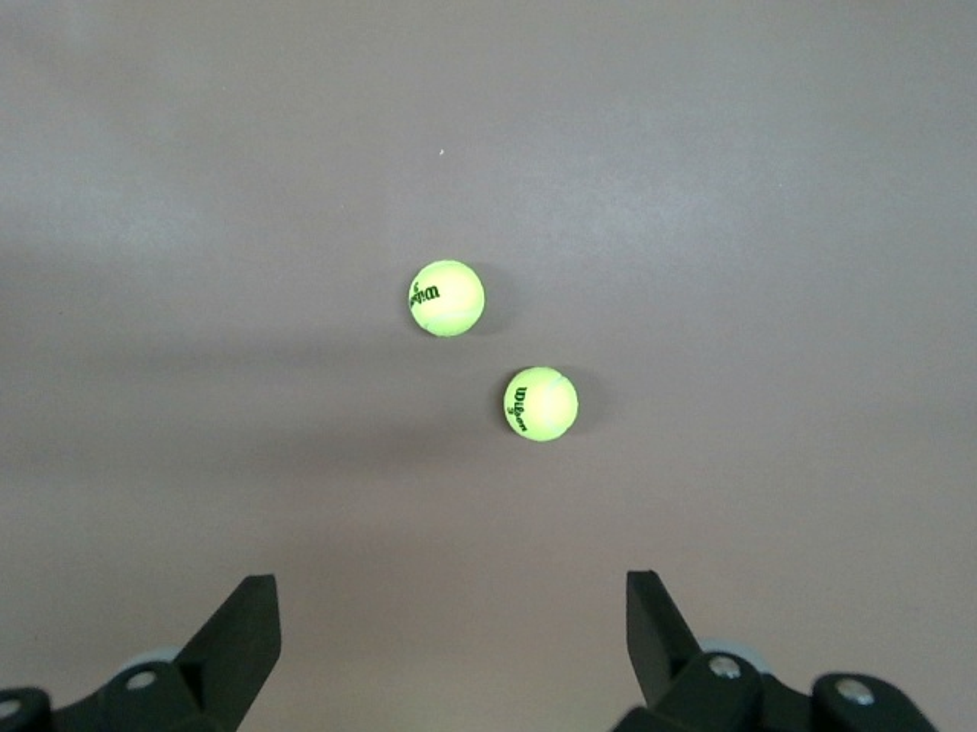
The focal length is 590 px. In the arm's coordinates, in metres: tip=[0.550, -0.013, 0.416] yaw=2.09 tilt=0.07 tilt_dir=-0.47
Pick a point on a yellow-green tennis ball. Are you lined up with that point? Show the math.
Yellow-green tennis ball: at (446, 298)
Where the gripper would land: (501, 363)
Offset right in the image ≈ -0.045 m
Offset up in the image ≈ 0.066 m
Image right, in the arm's axes = (cos(yaw), sin(yaw)) = (cos(2.09), sin(2.09)) = (-0.496, 0.868)
Image up, in the arm's axes = (-sin(yaw), cos(yaw)) = (-0.868, -0.496)
Move = offset right × image right + offset up × image up = -0.045 × (-0.496, 0.868) + 0.066 × (-0.868, -0.496) = (-0.035, -0.072) m
New position = tip + move = (0.550, -0.013) + (-0.035, -0.072) = (0.515, -0.085) m
Distance to move = √((-0.035)² + (-0.072)²) = 0.080 m
Lined up (within 0.02 m)? 0.080 ≥ 0.02, so no
